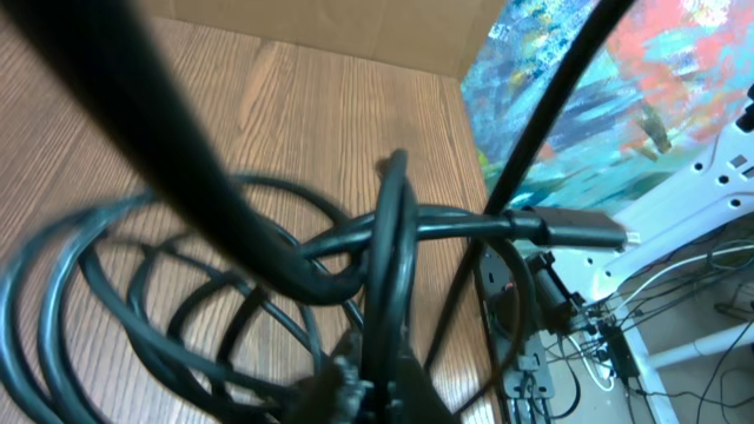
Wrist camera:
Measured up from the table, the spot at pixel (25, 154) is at 0.0 inches.
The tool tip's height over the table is 14.7 inches.
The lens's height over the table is 18.4 inches.
